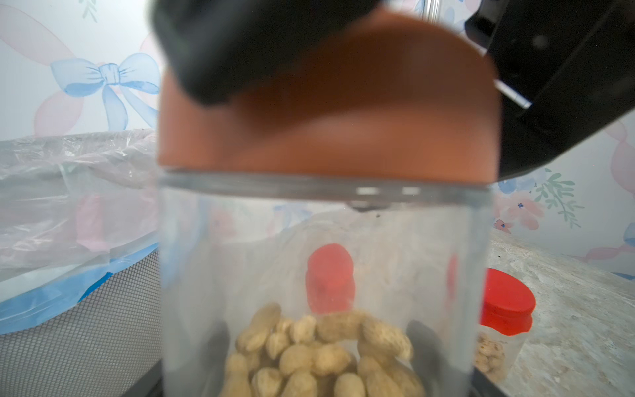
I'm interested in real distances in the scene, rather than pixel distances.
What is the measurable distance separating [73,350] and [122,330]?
3.7 centimetres

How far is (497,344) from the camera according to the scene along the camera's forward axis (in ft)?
0.810

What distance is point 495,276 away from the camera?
0.861 ft

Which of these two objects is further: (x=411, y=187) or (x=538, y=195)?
(x=538, y=195)

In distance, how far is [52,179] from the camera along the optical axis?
17.0 centimetres

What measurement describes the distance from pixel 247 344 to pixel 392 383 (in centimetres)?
5.5

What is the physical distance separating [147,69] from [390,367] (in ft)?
1.749

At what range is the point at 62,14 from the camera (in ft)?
1.088

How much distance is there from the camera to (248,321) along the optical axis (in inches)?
5.33

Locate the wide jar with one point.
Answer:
(323, 240)

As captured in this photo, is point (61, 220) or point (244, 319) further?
point (61, 220)

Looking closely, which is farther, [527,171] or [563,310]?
[563,310]

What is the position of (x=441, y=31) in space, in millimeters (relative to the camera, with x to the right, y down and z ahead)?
(32, -39, 55)

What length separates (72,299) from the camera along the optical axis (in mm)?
185

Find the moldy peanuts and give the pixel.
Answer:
(319, 357)

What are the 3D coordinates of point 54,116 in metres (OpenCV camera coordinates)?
(-0.418, -0.130, 0.359)

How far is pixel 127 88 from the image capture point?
39.2 centimetres

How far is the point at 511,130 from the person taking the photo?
0.091m

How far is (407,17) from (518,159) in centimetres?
7.5
